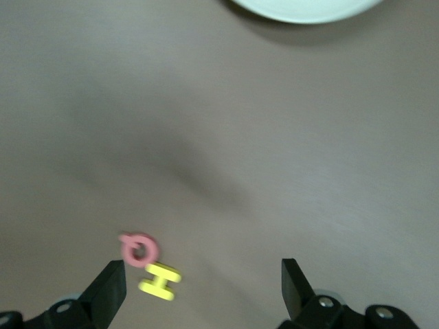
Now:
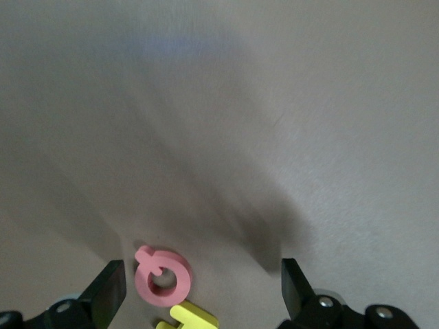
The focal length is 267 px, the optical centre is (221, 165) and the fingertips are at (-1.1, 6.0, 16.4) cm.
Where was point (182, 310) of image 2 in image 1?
[156, 267]
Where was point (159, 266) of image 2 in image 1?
[136, 242]
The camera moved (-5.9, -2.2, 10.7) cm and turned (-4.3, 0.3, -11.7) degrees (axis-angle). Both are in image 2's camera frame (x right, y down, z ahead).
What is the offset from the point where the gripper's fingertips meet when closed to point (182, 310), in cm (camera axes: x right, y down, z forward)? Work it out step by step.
Same point in image 1: (156, 267)
Lens distortion: small
Corrected for the turn = (156, 267) rotated by (4.3, -0.3, 11.7) degrees = (139, 230)
Disparity in y = 230 - 310 = -80 px
Pixels from centre = 230 - 165 = 65 px
Depth = (focal length * move down - pixels from centre * move ahead) / disparity = (267 * (-2.2) - 65 * 10.7) / (-80) = (-587.4 - 695.5) / (-80) = -1282.9 / (-80) = 16.0 cm
Right of the camera = (x - centre x) * depth / focal length = (182 - 221) * 16.0 / 267 = -2.3 cm
Down from the camera = (y - centre y) * depth / focal length = (310 - 165) * 16.0 / 267 = 8.7 cm
Offset = (right, down, depth) - fingertips = (-2.3, 8.7, 16.0) - (-1.1, 6.0, 16.4) = (-1.2, 2.7, -0.4) cm
Would closing now pinch that exact spot? no
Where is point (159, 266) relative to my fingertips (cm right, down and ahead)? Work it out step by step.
Same point in image 1: (136, 242)
Lens distortion: small
Corrected for the turn = (136, 242) rotated by (4.3, -0.3, 11.7) degrees = (124, 202)
Disparity in y = 202 - 266 = -64 px
Pixels from centre = 202 - 165 = 37 px
Depth = (focal length * move down - pixels from centre * move ahead) / disparity = (267 * (-2.2) - 37 * 10.7) / (-64) = (-587.4 - 395.9) / (-64) = -983.3 / (-64) = 15.4 cm
Right of the camera = (x - centre x) * depth / focal length = (159 - 221) * 15.4 / 267 = -3.6 cm
Down from the camera = (y - centre y) * depth / focal length = (266 - 165) * 15.4 / 267 = 5.8 cm
Offset = (right, down, depth) - fingertips = (-3.6, 5.8, 15.4) - (-1.1, 6.0, 16.4) = (-2.5, -0.2, -1.0) cm
Would closing now pinch that exact spot? maybe
